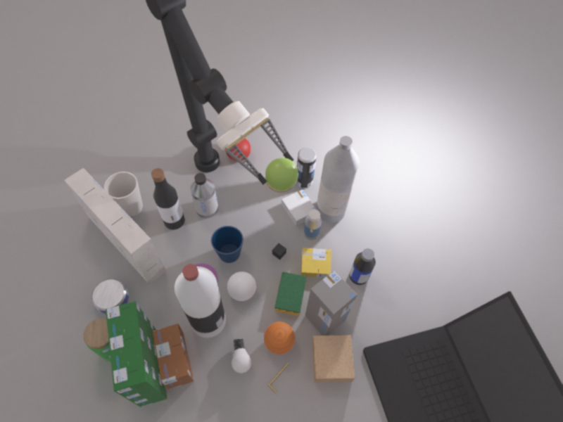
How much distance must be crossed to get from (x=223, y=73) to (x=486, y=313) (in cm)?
114.1

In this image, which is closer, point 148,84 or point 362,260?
point 362,260

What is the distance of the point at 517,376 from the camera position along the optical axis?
97.9 centimetres

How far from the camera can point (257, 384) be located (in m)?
1.071

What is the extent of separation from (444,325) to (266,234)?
0.522 meters

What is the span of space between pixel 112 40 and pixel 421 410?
1.584 metres

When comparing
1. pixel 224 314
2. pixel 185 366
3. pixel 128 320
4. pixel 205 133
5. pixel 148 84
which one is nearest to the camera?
pixel 128 320

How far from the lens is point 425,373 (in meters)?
1.080

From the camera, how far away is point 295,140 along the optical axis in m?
1.458

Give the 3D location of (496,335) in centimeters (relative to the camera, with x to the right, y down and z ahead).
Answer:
(48.6, 28.2, 102.4)

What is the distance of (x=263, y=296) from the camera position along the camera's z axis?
3.884 ft

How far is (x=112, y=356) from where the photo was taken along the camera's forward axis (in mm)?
894

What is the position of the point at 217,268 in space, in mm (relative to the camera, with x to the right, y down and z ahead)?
(-173, 155, 1222)

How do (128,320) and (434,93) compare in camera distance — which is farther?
(434,93)

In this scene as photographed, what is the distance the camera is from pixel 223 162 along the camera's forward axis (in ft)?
4.615

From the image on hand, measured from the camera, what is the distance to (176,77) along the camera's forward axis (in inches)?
62.70

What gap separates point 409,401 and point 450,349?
0.169 m
